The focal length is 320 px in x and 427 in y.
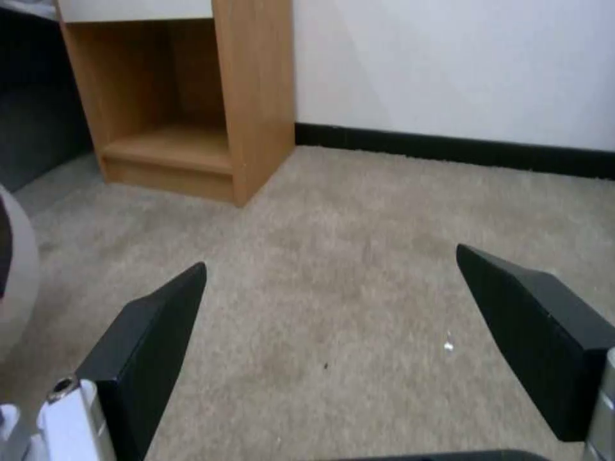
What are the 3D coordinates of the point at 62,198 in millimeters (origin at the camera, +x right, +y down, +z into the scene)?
(-566, -49, 726)

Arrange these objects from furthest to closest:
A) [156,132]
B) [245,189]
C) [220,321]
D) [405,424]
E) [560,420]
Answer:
[156,132]
[245,189]
[220,321]
[405,424]
[560,420]

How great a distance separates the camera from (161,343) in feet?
0.309

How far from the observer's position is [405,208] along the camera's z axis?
63.6 cm

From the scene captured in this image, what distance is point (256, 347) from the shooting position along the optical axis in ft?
1.306

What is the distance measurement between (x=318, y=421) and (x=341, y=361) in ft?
0.220

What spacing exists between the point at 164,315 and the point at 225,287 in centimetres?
40.1

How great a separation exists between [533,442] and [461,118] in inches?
23.27

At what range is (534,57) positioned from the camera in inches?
26.11

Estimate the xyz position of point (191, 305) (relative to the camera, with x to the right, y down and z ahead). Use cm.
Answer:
(-4.2, 2.2, 11.6)

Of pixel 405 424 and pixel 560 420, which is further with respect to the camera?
pixel 405 424

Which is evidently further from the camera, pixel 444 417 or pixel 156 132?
pixel 156 132

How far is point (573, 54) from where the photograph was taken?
64.0 cm

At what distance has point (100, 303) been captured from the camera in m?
0.467

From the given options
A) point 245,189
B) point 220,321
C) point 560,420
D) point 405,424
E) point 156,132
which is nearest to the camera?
point 560,420

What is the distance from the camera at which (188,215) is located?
2.123 ft

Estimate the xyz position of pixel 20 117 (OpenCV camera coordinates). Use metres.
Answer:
(-0.697, -0.200, 0.764)

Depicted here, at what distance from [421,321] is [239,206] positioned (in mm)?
404

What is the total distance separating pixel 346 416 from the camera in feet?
1.083

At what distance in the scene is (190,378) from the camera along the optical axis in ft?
1.216

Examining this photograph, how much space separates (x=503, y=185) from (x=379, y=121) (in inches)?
12.23

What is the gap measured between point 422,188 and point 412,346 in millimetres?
373

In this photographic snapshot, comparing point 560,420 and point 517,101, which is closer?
point 560,420
